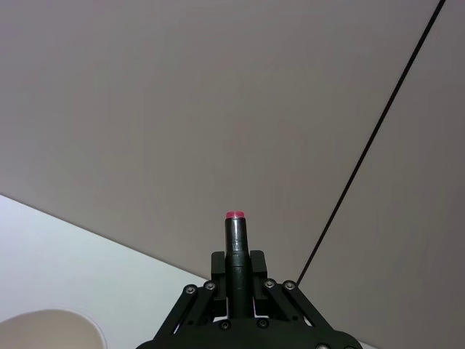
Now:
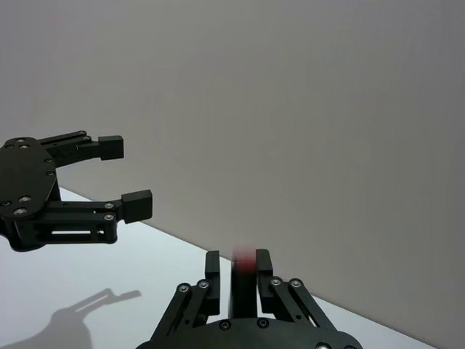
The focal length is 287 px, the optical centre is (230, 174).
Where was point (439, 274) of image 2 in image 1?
hidden
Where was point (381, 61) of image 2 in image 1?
[216, 79]
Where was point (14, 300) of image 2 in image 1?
out of view
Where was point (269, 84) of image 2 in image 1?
[123, 84]
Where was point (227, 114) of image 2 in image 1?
[87, 106]
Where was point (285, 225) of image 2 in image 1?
[147, 211]
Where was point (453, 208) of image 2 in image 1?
[269, 205]
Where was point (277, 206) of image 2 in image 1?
[139, 194]
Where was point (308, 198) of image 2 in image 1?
[164, 190]
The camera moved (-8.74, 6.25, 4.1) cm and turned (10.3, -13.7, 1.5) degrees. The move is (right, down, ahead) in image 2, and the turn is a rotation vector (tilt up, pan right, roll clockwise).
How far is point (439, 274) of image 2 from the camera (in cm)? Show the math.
Same point in image 1: hidden, so can't triangulate
Estimated depth ≈ 29.5 cm
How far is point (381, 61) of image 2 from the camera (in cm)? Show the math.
Same point in image 1: (216, 79)
Lens distortion: small
Without the rotation = (216, 79) rotated by (-10.3, 13.7, -1.5) degrees = (283, 132)
Shift in x = 283 − 381 = -98 px
Pixels from centre = 283 − 230 = 53 px
Depth = (focal length × move right − pixels from centre × move ahead) ÷ shift = (287 × (-8.74) − 53 × 4.1) ÷ (-98) = (-2508.38 − 217.3) ÷ (-98) = -2725.68 ÷ (-98) = 27.8 cm
